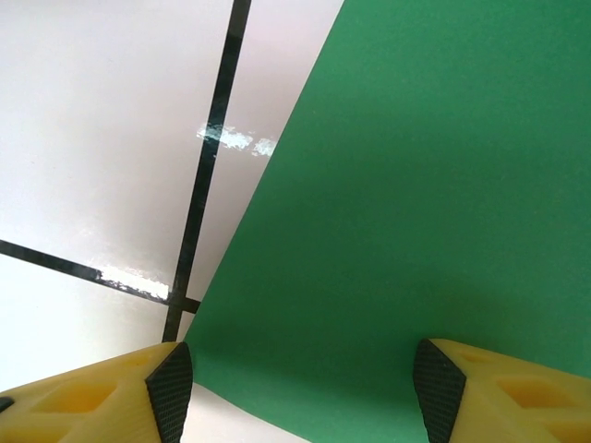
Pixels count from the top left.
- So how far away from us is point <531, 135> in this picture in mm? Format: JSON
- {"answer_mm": 80}
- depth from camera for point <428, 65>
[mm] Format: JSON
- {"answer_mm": 79}
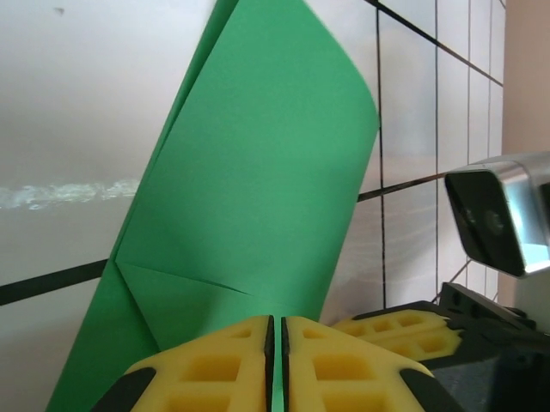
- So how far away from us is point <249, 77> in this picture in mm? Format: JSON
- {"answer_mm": 114}
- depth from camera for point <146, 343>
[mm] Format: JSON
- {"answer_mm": 90}
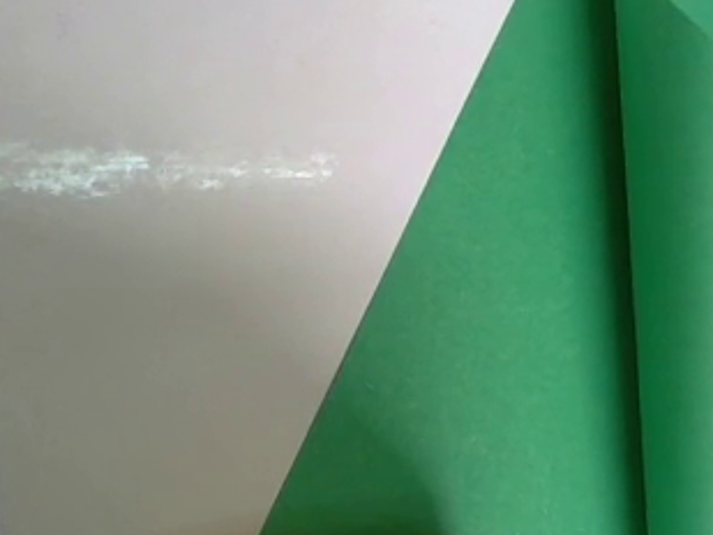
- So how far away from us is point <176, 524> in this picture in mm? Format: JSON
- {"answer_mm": 77}
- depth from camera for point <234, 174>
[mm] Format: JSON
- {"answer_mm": 76}
